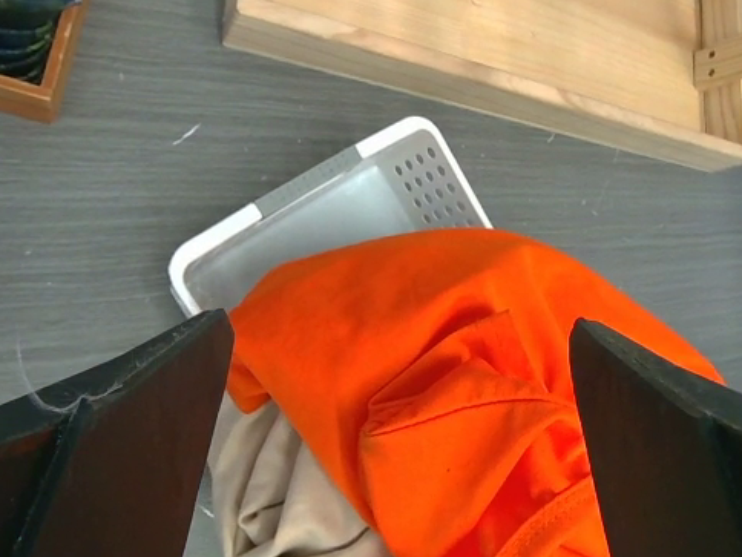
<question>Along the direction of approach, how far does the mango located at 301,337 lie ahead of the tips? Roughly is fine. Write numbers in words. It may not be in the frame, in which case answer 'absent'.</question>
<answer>absent</answer>
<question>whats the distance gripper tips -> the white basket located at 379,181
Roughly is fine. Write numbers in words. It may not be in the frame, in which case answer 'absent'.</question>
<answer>three hundred forty-nine millimetres</answer>
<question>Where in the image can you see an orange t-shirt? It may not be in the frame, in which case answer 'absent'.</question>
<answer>453,395</answer>
